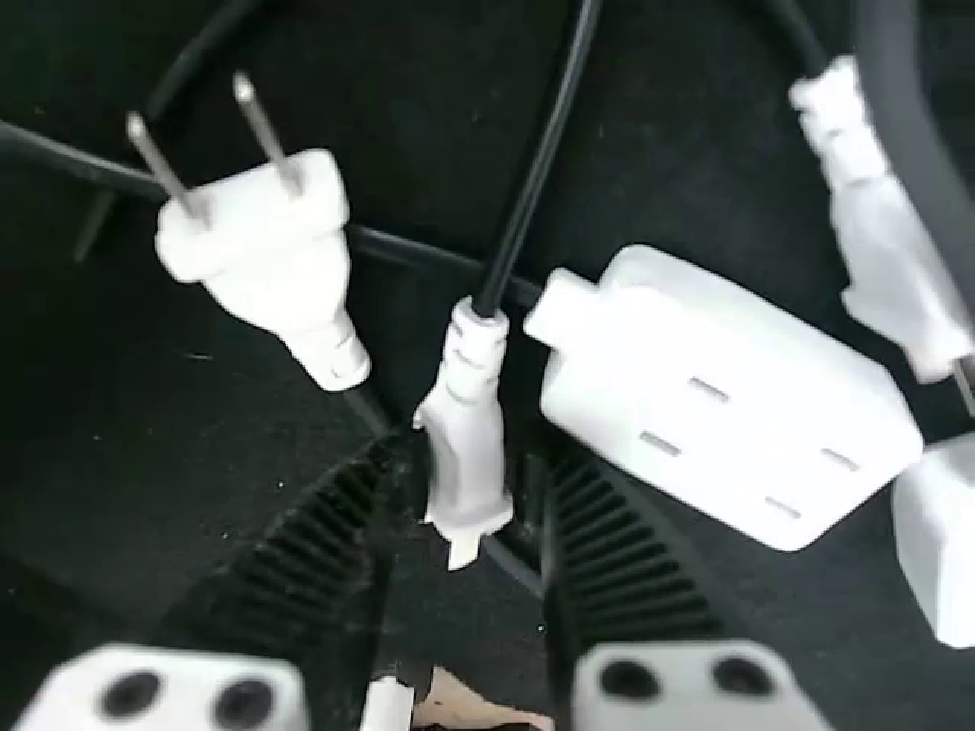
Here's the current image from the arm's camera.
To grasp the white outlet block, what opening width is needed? 3.3 centimeters or so.
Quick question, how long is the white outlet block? Somewhere around 5.8 centimeters.
